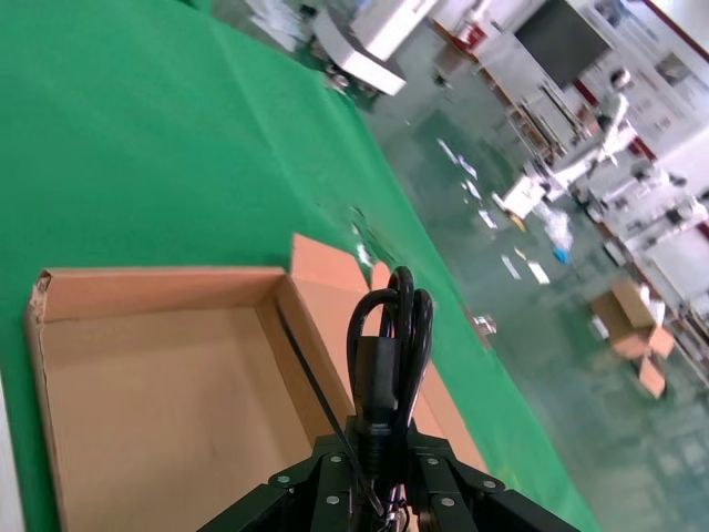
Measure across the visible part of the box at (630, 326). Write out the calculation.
Real size ≈ 35.4 cm
Opposite edges: (610, 341), (649, 313)
Size in the image = √((649 - 610)² + (341 - 313)²) = 48 px
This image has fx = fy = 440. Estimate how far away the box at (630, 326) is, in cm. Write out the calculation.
Distance from the camera = focal length × real size / size in the image = 440 × 35.4 / 48 = 324.5 cm
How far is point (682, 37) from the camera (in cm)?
480.5
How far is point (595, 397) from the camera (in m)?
2.729
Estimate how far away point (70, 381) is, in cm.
26.0
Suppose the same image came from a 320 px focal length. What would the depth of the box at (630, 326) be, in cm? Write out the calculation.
Distance from the camera = focal length × real size / size in the image = 320 × 35.4 / 48 = 236.0 cm
